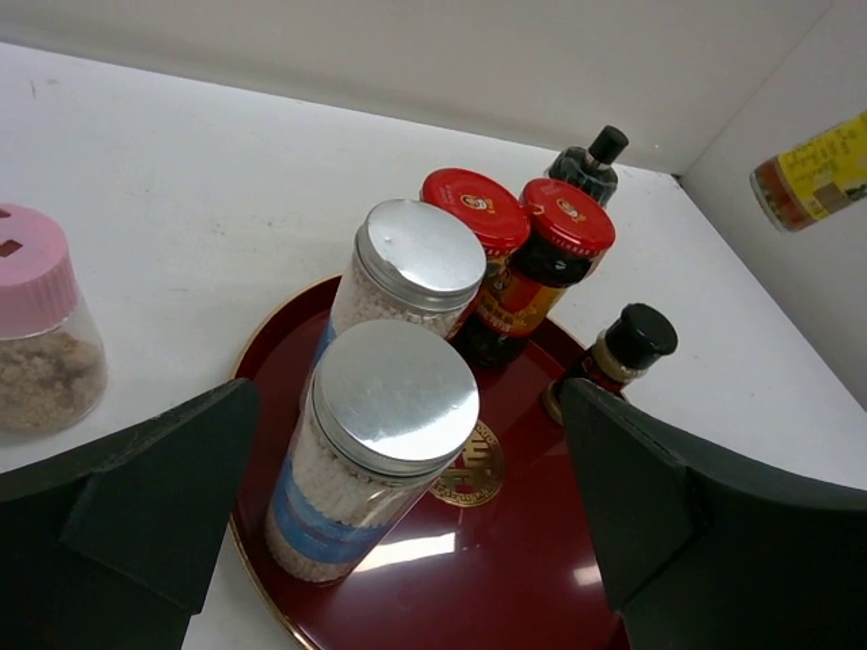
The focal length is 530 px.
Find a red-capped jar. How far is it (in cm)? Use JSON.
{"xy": [573, 230], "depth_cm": 31.4}
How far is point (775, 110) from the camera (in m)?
0.737
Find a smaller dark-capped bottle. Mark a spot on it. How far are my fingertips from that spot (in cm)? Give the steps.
Where the fingertips would meet: pixel (406, 391), depth ≈ 14.9 cm
Smaller dark-capped bottle: pixel (642, 337), depth ≈ 32.6 cm
Forward = object depth − fingertip depth = 32.6 − 14.9 = 17.7 cm
Right of the fingertips ≈ 14.1 cm
Down from the fingertips ≈ -1.3 cm
Straight-line distance = √(forward² + right² + down²) = √(17.7² + 14.1² + (-1.3)²) = 22.7 cm
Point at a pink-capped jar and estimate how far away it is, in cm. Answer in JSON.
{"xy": [52, 355], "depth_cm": 23.8}
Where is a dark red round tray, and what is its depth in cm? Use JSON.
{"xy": [485, 568], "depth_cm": 31.0}
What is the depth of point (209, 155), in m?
0.449
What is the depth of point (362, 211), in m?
0.477
